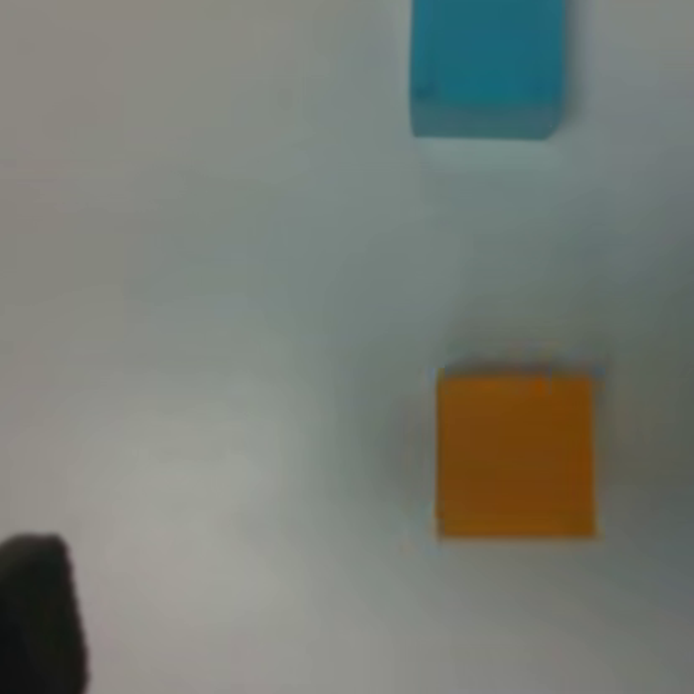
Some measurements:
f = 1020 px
The lateral correction needed for the cyan-blue cube located at (487, 40) is to the right.
The sideways correction needed to align the end effector with the orange cube located at (515, 452) is 18 mm right.
The approach depth from the fingertips to the cyan-blue cube located at (487, 40) is about 163 mm.
The gripper's remaining advance to be level with the orange cube located at (515, 452) is 118 mm.
